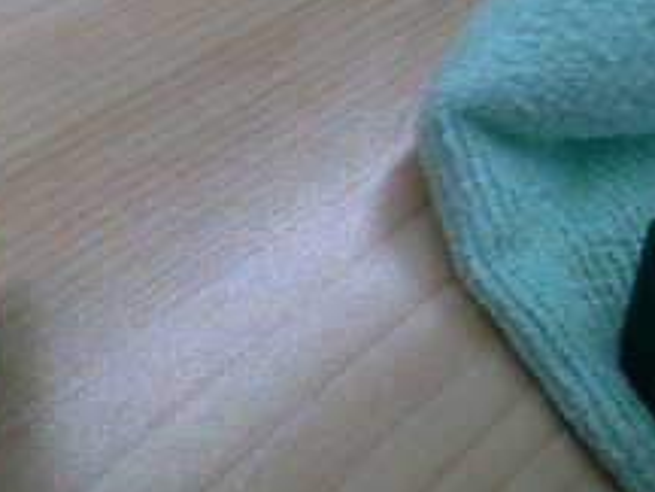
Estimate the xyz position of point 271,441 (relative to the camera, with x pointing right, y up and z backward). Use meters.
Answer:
(-0.008, -0.027, -0.091)

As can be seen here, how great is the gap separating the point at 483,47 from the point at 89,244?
0.06 meters

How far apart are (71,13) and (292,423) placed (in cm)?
8.4

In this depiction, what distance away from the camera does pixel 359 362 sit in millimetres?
98

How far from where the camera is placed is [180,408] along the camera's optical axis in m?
0.09

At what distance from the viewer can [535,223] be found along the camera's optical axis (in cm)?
9.7

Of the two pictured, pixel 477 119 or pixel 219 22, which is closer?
pixel 477 119

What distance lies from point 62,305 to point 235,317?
2.6 centimetres

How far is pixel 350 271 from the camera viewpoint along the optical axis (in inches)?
4.07

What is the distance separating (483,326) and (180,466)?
0.05 meters

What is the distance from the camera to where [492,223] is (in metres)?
0.09

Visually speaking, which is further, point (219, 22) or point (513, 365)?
point (219, 22)

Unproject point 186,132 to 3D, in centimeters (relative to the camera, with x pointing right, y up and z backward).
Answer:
(-2.4, 1.9, -11.0)

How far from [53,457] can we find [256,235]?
0.145 feet

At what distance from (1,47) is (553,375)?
106 mm

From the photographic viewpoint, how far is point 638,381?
0.09 metres

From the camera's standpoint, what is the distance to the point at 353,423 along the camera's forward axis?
94 millimetres

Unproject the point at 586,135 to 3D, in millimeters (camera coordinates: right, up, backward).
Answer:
(33, 14, -90)

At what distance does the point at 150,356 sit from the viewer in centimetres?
9.4

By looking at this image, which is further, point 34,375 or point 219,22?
point 219,22

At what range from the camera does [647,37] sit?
0.261 ft
